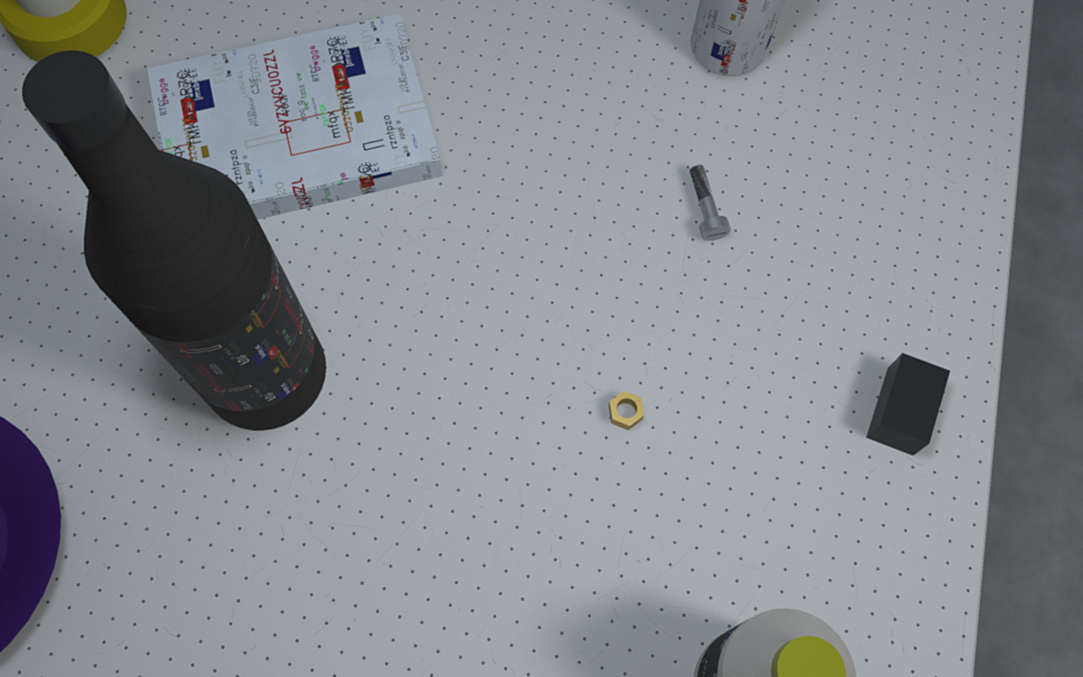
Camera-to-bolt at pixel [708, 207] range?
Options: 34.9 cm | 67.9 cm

67.9 cm

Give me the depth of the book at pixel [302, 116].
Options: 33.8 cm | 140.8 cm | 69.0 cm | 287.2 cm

69.0 cm

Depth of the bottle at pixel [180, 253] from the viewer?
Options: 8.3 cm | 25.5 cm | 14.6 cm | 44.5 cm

44.5 cm

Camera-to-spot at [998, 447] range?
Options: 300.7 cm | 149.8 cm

149.8 cm

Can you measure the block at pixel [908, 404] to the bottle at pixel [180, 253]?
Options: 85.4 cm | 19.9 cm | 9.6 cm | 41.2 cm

41.2 cm

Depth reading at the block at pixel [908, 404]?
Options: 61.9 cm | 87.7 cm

61.9 cm

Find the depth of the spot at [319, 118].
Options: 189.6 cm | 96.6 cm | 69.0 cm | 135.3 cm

69.0 cm

